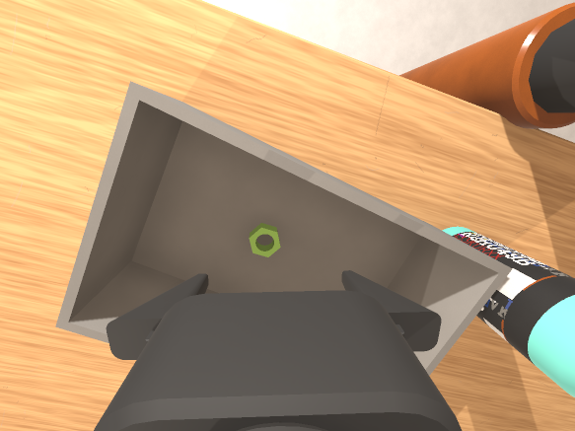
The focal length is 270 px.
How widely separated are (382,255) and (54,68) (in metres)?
0.318

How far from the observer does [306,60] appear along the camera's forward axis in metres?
0.216

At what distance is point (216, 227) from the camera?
246mm

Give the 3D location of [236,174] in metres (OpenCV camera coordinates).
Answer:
(-0.045, -0.036, 0.234)

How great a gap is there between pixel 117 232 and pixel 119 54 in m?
0.136

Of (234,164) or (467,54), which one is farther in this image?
(467,54)

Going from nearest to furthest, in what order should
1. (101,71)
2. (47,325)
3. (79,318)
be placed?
(79,318)
(101,71)
(47,325)

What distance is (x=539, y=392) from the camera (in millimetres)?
352

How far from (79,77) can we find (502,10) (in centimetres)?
124.2

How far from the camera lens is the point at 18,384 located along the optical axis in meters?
0.280

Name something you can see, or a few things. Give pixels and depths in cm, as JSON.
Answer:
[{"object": "nut", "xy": [261, 248], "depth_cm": 24.8}, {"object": "bin", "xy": [210, 212], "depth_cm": 24.2}, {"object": "bottle", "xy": [542, 316], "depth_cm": 16.4}]

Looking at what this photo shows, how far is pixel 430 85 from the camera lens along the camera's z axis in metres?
0.321

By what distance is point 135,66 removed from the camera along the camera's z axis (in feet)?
0.676

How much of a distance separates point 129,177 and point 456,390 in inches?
16.72

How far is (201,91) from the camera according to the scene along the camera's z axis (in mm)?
215

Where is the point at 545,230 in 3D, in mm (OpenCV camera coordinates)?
(262, 15, 282)

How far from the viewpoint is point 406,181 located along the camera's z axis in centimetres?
25.3

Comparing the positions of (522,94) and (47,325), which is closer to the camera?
(522,94)
